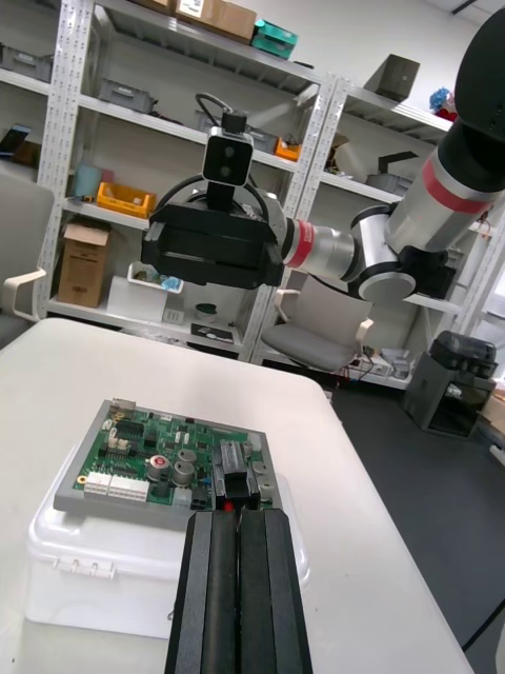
Say the depth of the surface at (271, 547). Answer: The depth is 0.09 m.
Say the depth of the surface at (143, 280). Answer: The depth is 2.69 m.
Say the depth of the surface at (89, 225). Answer: The depth is 2.55 m.
Say the depth of the surface at (466, 629). Answer: The depth is 1.40 m.
